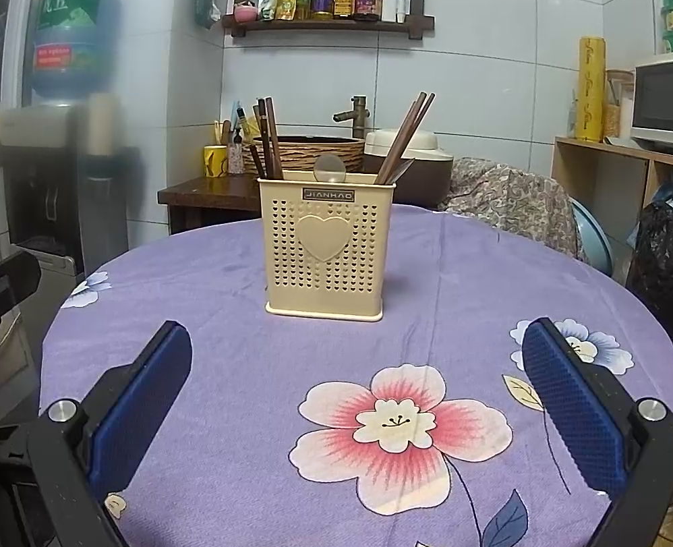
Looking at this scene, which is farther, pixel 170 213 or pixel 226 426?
pixel 170 213

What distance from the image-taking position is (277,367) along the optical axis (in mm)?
377

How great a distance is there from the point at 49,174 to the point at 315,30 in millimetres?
1028

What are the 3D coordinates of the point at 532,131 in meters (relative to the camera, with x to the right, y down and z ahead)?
(0.725, -0.503, 1.342)

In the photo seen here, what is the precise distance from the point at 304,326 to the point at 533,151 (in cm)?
129.4

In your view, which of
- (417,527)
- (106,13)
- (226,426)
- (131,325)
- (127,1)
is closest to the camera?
(417,527)

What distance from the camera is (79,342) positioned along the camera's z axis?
0.37 metres

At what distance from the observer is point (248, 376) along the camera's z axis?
1.179ft

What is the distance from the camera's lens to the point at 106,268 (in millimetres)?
545

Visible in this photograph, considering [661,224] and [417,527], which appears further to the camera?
[661,224]

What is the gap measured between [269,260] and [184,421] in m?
0.21

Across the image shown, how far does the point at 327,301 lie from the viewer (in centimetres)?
46.5

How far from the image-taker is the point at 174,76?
1.09 meters

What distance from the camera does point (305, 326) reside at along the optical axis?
1.472 feet

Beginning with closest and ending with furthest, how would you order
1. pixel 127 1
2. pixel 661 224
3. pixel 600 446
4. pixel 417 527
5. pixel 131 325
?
1. pixel 600 446
2. pixel 417 527
3. pixel 131 325
4. pixel 661 224
5. pixel 127 1

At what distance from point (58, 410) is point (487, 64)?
5.090 feet

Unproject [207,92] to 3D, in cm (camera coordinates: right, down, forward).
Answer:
(-47.1, -62.7, 132.7)

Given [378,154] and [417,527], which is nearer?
[417,527]

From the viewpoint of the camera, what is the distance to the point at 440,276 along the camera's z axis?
583mm

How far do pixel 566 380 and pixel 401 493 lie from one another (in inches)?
7.75

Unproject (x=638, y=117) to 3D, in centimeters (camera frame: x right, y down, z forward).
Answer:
(87.0, -41.3, 89.5)

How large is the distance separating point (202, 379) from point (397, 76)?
1.31m

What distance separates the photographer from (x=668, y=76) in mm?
716
